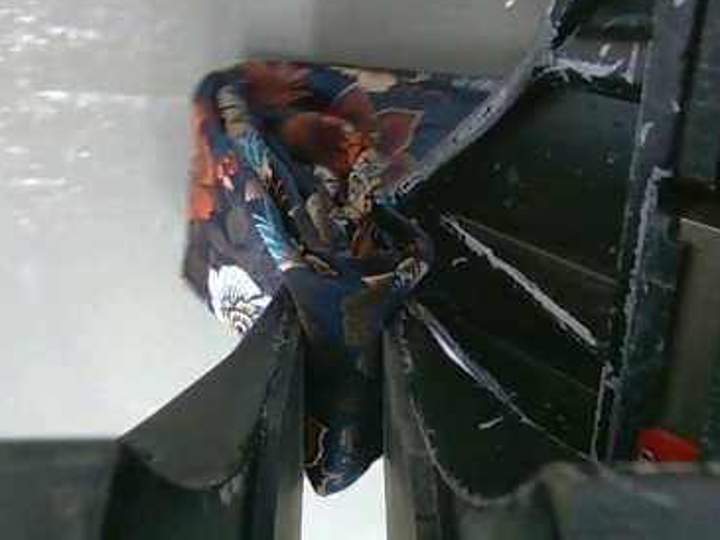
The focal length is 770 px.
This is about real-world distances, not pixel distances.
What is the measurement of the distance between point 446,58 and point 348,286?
85mm

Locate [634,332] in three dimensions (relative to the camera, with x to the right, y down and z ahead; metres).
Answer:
(0.033, 0.007, 0.094)

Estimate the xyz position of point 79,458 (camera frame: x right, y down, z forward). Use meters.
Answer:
(-0.013, 0.008, 0.035)

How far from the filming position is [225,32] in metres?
0.181

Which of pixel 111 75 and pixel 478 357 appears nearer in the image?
pixel 478 357

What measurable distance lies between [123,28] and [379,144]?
0.231 ft

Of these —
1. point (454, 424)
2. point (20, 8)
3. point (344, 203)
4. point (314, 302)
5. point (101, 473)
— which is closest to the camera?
point (101, 473)

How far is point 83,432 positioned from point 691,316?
201mm

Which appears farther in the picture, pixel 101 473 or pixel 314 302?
pixel 314 302

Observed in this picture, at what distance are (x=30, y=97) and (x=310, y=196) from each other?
0.092 m

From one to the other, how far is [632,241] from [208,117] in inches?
3.84

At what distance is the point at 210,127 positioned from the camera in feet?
0.517

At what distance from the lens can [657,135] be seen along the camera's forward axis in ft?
0.283

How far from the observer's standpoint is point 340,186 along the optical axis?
15.1 centimetres

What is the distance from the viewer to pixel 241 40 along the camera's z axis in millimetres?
182

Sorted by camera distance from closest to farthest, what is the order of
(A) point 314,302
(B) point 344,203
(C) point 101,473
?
(C) point 101,473 → (A) point 314,302 → (B) point 344,203

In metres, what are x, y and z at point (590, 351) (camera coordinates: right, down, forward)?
(0.036, 0.013, 0.124)

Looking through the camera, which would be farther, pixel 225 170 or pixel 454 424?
pixel 225 170

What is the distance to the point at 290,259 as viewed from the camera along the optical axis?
0.129 metres

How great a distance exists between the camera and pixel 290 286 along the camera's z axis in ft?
0.414

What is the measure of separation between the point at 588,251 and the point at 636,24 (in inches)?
1.50

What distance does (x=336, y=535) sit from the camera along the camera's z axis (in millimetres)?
264

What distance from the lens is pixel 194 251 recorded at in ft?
0.545
